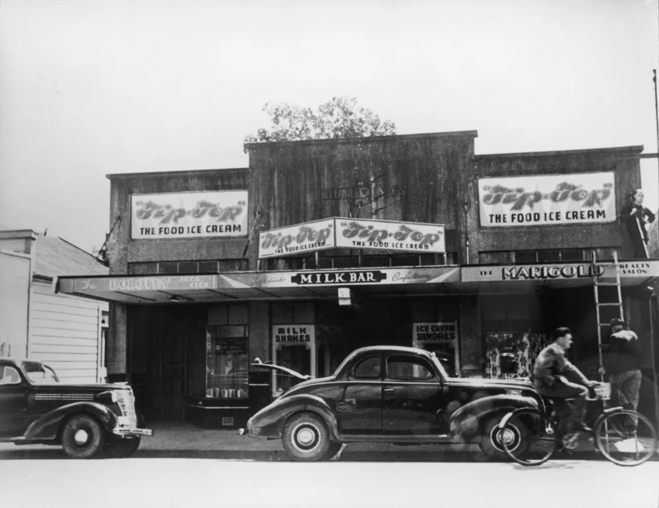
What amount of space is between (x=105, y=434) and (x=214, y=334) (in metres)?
4.75

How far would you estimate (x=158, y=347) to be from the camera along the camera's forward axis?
17062 mm

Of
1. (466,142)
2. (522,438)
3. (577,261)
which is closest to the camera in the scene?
(522,438)

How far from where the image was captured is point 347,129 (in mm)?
15930

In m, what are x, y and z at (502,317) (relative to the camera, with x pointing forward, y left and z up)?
(15.46, -3.64, -1.34)

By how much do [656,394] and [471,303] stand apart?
3902 mm

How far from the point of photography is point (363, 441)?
11.5 meters

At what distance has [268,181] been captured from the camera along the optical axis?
16.1 m

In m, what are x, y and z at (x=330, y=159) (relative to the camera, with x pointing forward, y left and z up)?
(15.97, -0.03, 2.05)

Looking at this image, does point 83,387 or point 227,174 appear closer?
point 83,387

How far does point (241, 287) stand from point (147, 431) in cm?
325

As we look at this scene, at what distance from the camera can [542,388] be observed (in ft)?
36.3

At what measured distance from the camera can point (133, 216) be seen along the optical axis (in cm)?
1630

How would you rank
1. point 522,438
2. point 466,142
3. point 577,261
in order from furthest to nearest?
point 466,142
point 577,261
point 522,438

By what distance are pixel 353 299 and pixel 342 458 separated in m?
3.22

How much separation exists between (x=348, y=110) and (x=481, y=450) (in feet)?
22.4

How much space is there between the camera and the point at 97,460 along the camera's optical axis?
1193 cm

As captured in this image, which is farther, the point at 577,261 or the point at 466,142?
the point at 466,142

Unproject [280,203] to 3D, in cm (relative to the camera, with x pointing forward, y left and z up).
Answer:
(1600, 108, 110)

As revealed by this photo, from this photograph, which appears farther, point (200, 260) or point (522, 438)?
point (200, 260)

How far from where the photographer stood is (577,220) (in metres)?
15.0

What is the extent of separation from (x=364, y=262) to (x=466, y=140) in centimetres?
335

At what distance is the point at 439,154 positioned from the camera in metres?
15.6
